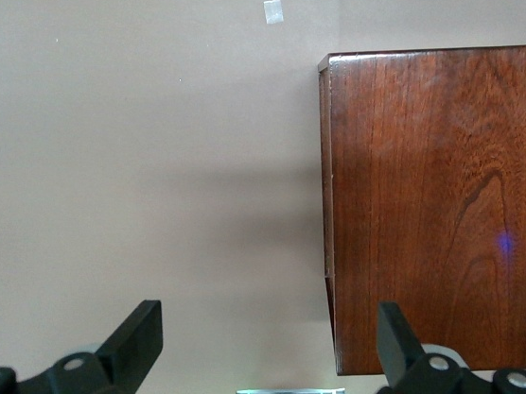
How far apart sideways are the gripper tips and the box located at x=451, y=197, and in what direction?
0.164 metres right
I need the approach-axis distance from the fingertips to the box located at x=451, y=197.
~0.194 metres
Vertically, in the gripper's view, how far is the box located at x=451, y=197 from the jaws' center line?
0.020 metres up
